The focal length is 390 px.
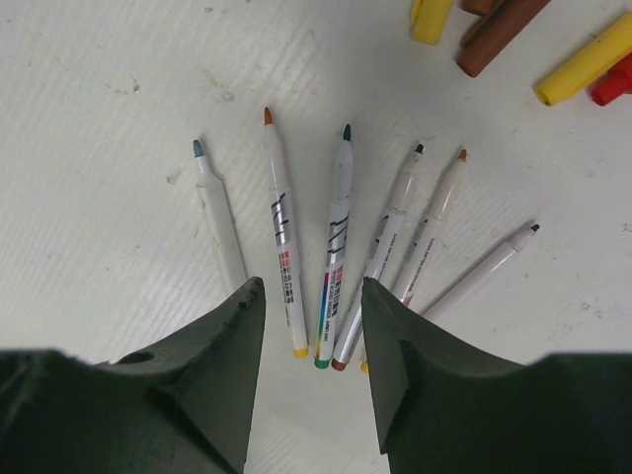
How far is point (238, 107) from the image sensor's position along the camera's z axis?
0.173 meters

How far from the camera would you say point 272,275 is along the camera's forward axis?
0.678 feet

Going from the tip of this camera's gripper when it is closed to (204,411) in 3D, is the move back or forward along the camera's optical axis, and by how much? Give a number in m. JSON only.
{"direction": "back", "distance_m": 0.081}

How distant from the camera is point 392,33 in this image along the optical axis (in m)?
0.158

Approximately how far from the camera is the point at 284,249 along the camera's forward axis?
0.190 m

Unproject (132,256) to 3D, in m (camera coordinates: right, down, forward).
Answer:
(-0.100, 0.009, 0.206)

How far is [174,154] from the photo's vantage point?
0.183 metres

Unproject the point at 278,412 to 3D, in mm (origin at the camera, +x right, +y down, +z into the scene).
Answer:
(-25, 111, 247)

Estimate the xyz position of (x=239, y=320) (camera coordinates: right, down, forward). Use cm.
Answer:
(-2.0, 2.1, 10.0)

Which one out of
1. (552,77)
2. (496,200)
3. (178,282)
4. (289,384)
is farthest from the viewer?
(289,384)

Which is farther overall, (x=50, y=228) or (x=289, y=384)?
(x=289, y=384)

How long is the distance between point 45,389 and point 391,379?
0.243 feet

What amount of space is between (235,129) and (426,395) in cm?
14.7

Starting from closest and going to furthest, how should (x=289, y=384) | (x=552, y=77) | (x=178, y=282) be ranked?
(x=552, y=77), (x=178, y=282), (x=289, y=384)

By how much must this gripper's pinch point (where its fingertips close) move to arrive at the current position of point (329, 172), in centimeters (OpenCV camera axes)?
(0.7, -5.0, 3.3)

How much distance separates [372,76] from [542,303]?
149 mm

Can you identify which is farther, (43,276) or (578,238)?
(43,276)

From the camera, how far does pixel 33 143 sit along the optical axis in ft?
0.603

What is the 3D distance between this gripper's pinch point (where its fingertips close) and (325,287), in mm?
50

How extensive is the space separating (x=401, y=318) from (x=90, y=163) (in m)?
0.169

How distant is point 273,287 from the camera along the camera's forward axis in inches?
8.26

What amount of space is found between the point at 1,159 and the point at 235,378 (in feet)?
0.594

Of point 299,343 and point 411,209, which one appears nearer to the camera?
point 411,209

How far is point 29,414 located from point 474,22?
0.183 m

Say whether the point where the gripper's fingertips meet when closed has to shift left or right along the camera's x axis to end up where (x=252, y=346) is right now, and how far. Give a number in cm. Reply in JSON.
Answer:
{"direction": "left", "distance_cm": 1.8}

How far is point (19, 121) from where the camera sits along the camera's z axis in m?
0.180

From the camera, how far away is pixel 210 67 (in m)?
0.166
